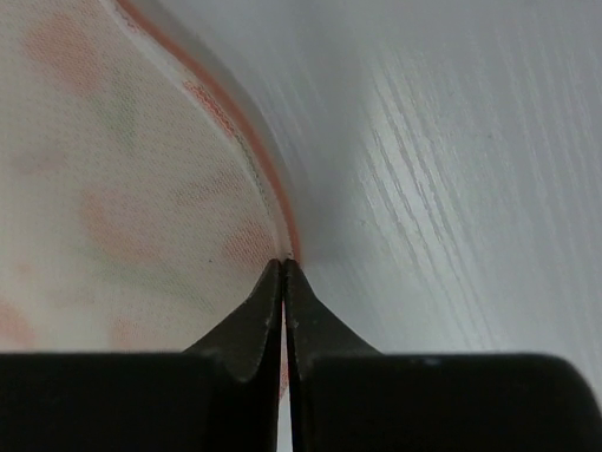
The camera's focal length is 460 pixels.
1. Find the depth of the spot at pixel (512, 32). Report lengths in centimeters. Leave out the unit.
12.8
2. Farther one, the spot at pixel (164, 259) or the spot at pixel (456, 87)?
spot at pixel (164, 259)
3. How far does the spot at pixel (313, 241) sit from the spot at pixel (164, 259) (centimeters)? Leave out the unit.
5.1
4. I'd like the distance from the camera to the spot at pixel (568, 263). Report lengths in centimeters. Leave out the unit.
15.3
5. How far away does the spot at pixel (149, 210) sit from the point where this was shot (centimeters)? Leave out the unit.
15.0
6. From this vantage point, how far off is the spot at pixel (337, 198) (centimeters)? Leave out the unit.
14.6
